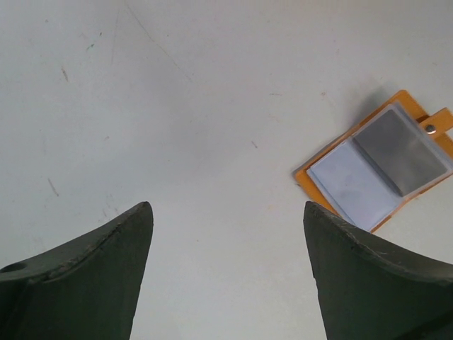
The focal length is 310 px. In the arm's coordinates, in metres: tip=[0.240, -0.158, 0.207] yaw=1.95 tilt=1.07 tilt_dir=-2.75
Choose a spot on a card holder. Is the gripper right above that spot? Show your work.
Card holder: pixel (395, 155)
Where the gripper would land: (231, 219)
Offset right in the picture ≈ 0.177 m
Offset up in the picture ≈ 0.066 m
Picture right, in the arm's axes = (cos(yaw), sin(yaw)) = (cos(1.95), sin(1.95)) = (-0.370, 0.929)
Picture up, in the arm's axes = (-sin(yaw), cos(yaw)) = (-0.929, -0.370)
Move = offset right × picture right + offset up × picture up = 0.177 × (-0.370, 0.929) + 0.066 × (-0.929, -0.370) = (-0.127, 0.140) m
New position = tip + move = (0.240, -0.158) + (-0.127, 0.140) = (0.113, -0.018) m
Distance to move = √((-0.127)² + 0.140²) = 0.189 m
Lined up (within 0.02 m)? 0.189 ≥ 0.02, so no
